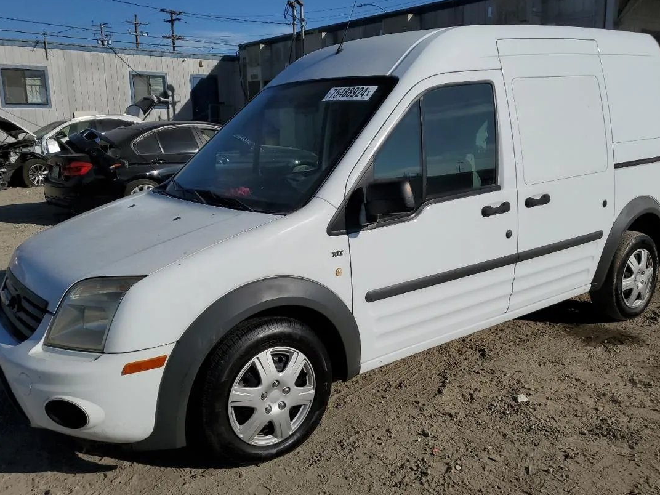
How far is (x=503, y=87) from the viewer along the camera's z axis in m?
3.66

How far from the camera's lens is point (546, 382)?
3789 mm

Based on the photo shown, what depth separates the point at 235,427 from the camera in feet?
9.39

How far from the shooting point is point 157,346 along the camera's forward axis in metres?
2.56

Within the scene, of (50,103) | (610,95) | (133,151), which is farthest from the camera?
(50,103)

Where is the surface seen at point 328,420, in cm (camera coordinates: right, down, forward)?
(-1, 98, 340)

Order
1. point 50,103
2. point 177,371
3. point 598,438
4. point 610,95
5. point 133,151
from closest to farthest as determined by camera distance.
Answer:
1. point 177,371
2. point 598,438
3. point 610,95
4. point 133,151
5. point 50,103

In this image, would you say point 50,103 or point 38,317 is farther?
point 50,103

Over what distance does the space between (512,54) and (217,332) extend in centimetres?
253

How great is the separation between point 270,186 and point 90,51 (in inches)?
780

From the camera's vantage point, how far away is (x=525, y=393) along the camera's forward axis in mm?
3653

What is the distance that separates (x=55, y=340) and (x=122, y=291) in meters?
0.38

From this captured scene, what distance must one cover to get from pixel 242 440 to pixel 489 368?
187 centimetres

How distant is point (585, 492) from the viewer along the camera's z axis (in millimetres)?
2715

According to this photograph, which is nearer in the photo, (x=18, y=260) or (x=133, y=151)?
(x=18, y=260)

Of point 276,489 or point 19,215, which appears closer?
point 276,489

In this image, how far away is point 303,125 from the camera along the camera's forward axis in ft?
11.7

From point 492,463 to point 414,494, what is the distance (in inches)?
18.7

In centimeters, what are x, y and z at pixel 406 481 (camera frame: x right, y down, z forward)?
(36, 111, 283)

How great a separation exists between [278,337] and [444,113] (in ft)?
5.28

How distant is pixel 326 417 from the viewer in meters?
3.43

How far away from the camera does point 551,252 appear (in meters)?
3.98

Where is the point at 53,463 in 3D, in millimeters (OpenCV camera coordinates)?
(-1393, 1092, 3038)
